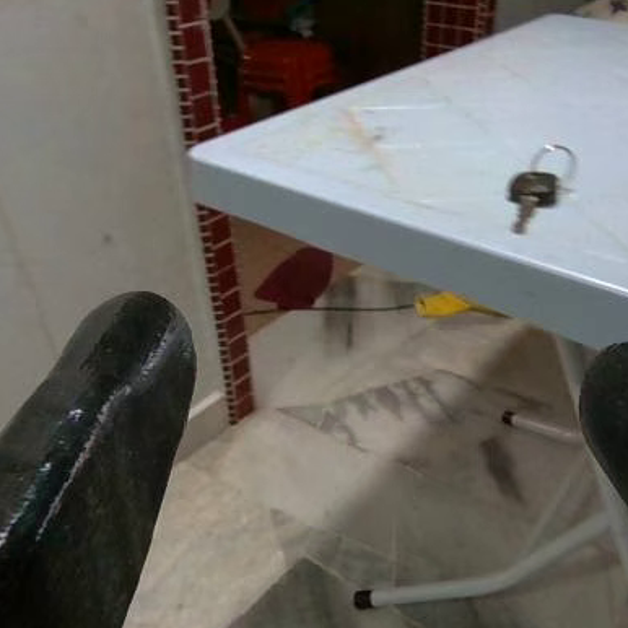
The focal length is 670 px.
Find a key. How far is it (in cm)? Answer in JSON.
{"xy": [534, 187], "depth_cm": 44.6}
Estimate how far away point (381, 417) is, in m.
1.301
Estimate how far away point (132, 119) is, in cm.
92.7
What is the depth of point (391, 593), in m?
0.940
